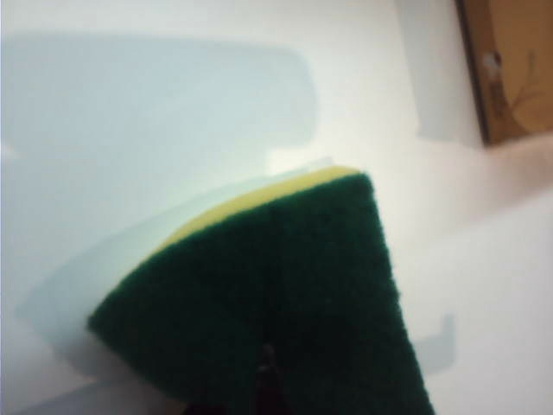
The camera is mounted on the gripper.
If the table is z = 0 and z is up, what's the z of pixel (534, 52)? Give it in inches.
~0.9 inches.
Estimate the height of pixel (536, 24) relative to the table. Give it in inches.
~1.0 inches.
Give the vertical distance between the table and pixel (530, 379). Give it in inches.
~0.0 inches.
